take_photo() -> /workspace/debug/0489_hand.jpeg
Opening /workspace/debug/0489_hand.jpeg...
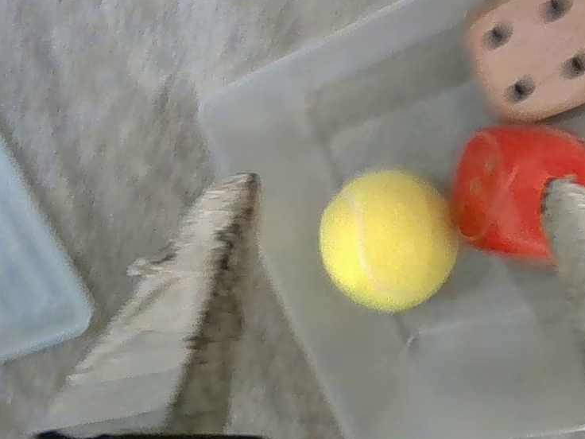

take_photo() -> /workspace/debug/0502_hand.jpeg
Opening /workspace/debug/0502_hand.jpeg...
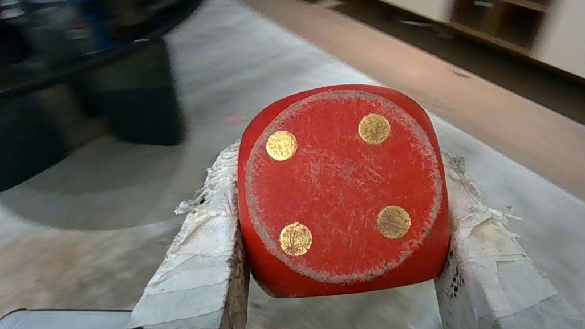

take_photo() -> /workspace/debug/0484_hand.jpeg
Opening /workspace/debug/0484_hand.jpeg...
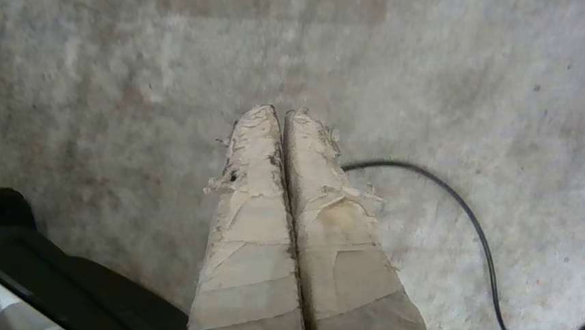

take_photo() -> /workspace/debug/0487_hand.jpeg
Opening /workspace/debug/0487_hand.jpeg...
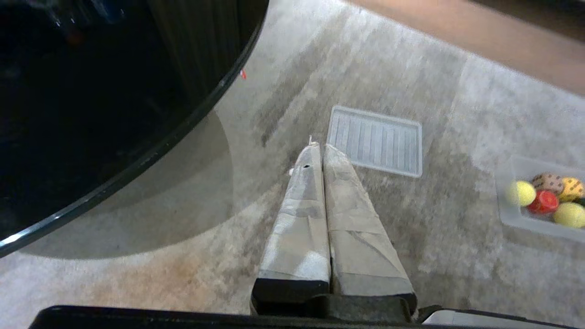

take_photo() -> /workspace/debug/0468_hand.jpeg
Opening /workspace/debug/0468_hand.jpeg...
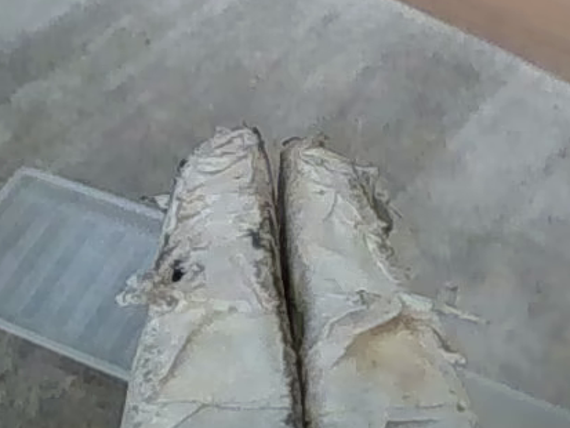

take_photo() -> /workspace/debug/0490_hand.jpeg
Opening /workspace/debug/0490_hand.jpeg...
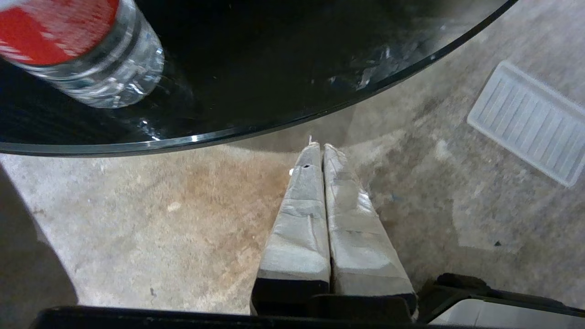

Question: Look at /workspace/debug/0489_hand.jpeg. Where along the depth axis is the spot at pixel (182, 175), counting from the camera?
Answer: 34.3 centimetres

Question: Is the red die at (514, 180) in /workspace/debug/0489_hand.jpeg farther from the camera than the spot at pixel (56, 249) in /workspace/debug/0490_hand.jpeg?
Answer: no

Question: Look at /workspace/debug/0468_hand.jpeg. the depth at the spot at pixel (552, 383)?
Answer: 81.2 centimetres

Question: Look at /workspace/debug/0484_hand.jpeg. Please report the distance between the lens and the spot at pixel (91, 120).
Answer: 52.1 centimetres

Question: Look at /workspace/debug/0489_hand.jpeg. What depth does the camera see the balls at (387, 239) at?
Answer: 22.3 centimetres

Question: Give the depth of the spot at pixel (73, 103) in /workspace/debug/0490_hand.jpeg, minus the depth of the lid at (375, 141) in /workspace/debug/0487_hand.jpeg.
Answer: -65.5 centimetres

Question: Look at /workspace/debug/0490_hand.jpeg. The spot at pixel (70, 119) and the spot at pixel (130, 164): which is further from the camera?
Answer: the spot at pixel (130, 164)

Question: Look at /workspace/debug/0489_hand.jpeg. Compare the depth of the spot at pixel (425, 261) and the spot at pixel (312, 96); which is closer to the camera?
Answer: the spot at pixel (425, 261)

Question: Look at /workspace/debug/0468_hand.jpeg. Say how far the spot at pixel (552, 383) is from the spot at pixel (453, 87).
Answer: 38.4 centimetres

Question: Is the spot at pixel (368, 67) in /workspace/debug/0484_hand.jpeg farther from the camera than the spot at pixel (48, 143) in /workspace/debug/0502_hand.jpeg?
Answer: no

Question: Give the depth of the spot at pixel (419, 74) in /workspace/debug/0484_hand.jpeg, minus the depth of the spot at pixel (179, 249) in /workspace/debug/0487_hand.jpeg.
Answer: -13.6 centimetres

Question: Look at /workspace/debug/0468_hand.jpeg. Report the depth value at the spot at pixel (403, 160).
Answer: 97.8 centimetres

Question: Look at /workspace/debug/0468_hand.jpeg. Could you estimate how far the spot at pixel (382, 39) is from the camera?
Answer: 110.5 centimetres

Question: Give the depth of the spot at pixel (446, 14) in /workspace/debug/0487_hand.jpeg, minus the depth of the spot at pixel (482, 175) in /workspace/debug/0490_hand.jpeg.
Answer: 50.3 centimetres

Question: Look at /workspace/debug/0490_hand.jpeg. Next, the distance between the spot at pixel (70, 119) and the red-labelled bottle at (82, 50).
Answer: 7.7 centimetres

